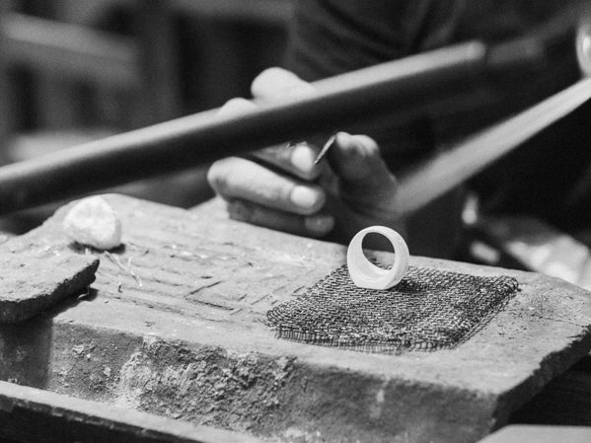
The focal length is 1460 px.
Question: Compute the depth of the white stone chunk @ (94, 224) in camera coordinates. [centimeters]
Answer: 65.9

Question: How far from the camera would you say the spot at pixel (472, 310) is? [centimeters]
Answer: 58.5

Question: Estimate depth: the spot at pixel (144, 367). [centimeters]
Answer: 56.9

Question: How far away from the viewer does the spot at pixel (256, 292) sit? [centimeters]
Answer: 62.1

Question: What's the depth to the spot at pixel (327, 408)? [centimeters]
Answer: 54.1

